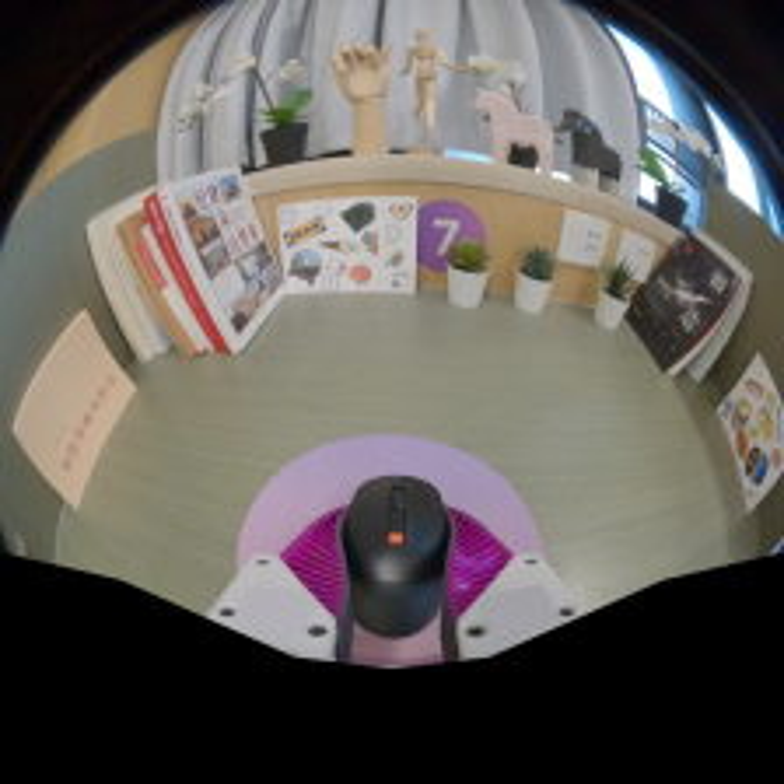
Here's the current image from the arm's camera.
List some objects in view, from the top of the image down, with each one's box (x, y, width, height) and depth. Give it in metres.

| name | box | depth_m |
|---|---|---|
| book | [144, 168, 140, 186] | 0.287 |
| sticker sheet | [276, 196, 140, 98] | 0.417 |
| small potted succulent | [448, 238, 42, 70] | 0.391 |
| small potted succulent | [514, 245, 42, 70] | 0.384 |
| small potted succulent | [595, 259, 39, 70] | 0.368 |
| purple round mat | [280, 508, 231, 108] | 0.099 |

